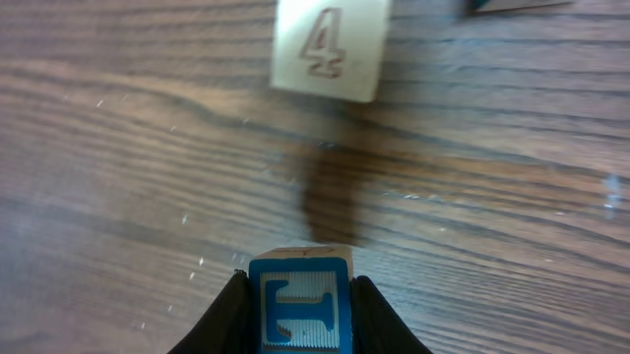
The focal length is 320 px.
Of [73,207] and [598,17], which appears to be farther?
[73,207]

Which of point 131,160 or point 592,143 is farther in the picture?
point 131,160

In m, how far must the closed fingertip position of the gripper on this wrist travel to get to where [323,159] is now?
0.055

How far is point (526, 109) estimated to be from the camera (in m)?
0.111

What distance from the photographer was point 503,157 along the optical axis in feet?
0.383

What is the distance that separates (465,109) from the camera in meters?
0.115

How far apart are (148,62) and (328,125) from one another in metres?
0.082

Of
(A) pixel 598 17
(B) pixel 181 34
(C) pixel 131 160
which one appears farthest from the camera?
(C) pixel 131 160

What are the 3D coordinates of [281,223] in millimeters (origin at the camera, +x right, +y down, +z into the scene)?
(-14, 21, 143)

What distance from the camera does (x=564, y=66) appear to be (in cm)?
10.5

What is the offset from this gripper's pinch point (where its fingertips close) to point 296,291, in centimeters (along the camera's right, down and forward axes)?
(-0.4, -0.5, -1.1)

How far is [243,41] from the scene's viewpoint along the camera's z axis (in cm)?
12.4

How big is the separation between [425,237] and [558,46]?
0.081 meters

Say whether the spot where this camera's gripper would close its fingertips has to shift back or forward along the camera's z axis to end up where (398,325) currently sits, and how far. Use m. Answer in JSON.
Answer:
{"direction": "back", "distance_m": 0.030}

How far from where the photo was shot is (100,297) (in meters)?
0.179

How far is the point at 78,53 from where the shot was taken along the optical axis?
0.140 metres

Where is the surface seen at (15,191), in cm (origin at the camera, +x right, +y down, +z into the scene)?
(-15.9, 0.8, 17.0)

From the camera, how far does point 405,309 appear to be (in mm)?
142

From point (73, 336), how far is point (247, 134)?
0.577 ft

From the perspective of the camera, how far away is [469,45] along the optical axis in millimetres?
109

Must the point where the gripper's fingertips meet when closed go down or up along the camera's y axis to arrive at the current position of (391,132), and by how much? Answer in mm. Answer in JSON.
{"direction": "up", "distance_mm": 51}

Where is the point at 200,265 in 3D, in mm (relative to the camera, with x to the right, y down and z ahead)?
(-55, 44, 158)

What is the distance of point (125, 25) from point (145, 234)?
3.82 inches

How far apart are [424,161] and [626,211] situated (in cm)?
7.2

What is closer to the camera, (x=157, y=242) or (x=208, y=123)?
(x=208, y=123)

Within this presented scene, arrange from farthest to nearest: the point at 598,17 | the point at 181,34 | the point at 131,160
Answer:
1. the point at 131,160
2. the point at 181,34
3. the point at 598,17

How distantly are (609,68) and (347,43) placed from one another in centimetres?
8.8
